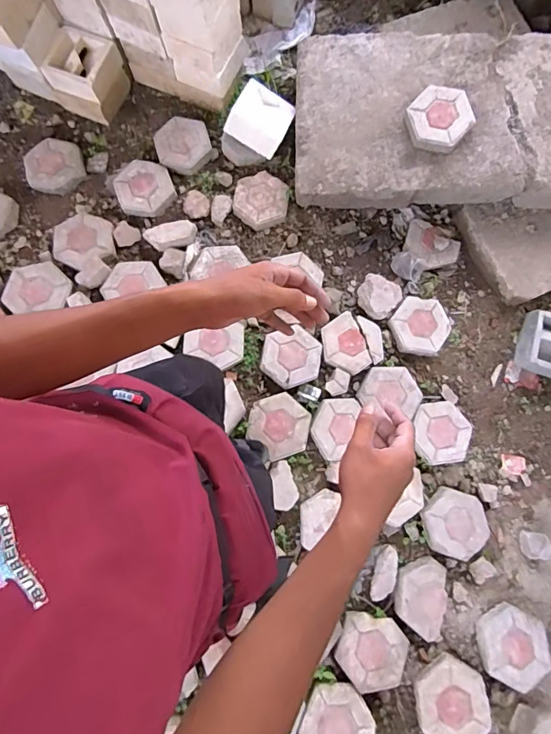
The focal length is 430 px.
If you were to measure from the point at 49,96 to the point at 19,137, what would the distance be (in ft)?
0.666

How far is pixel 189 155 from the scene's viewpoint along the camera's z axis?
1542mm

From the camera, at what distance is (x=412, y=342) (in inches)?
57.89

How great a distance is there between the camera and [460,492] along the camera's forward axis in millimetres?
1483

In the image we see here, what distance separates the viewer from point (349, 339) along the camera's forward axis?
1.487m

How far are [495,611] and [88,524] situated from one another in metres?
1.545

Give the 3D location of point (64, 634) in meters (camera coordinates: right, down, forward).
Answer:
(-0.092, 0.115, 0.208)

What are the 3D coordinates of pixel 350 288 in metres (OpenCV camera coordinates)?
(0.282, -0.304, 1.583)

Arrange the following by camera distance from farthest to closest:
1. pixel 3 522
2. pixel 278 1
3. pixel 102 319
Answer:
pixel 278 1, pixel 102 319, pixel 3 522

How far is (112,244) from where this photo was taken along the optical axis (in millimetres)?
1505

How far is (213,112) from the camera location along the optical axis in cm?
158.5

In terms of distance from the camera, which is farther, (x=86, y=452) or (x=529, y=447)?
(x=529, y=447)

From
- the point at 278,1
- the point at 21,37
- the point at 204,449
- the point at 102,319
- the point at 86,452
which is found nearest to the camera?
the point at 86,452

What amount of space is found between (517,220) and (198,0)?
1.282m

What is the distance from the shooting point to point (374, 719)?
136.3cm

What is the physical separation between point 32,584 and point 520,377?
1669 millimetres

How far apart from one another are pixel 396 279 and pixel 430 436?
1.896 feet

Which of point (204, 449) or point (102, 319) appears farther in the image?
point (204, 449)

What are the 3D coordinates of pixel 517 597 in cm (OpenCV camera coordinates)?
(76.2, 70.9, 142.7)

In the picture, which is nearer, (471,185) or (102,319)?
(102,319)

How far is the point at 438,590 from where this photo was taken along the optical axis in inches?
55.42

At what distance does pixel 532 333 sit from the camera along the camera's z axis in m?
1.502

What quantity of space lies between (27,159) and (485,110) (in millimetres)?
1656
